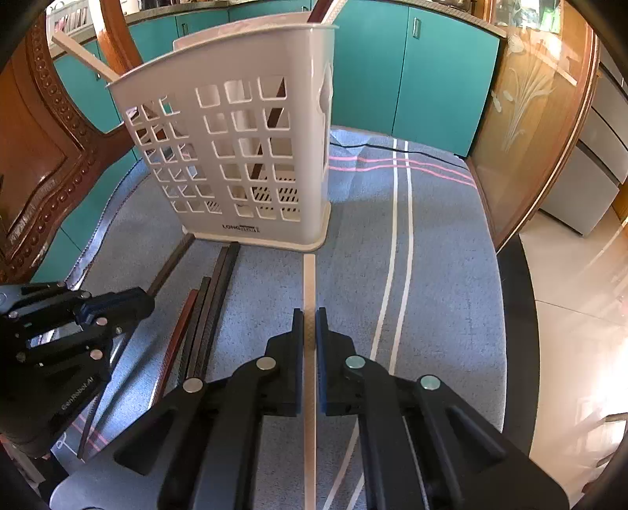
Prompt: Estimate how far from the lens pixel <477, 343> is. A rough figure will do.
Response: The camera is separated from pixel <477, 343> by 13 cm.

Prompt: Camera-to-pixel <278, 227> range? A rough figure will do.
Response: The image puts pixel <278, 227> at a depth of 18 cm.

Prompt: What's the distance from my viewpoint to pixel <311, 291>? A rough figure will do.
Response: The camera is separated from pixel <311, 291> by 13 cm.

Prompt: What's the z-distance of pixel <343, 385> from the camera? A rough figure will do.
Response: Pixel <343, 385> has a depth from the camera of 7 cm.

Prompt: Checking: how far is pixel <188, 248> from my camera right now? A rough figure will do.
Response: The z-distance from the camera to pixel <188, 248> is 20 cm.

Prompt: Which lies at a shorter distance from the camera: pixel <241, 128> or pixel <417, 295>?
Response: Measured from the camera, the closer of pixel <241, 128> and pixel <417, 295> is pixel <241, 128>.

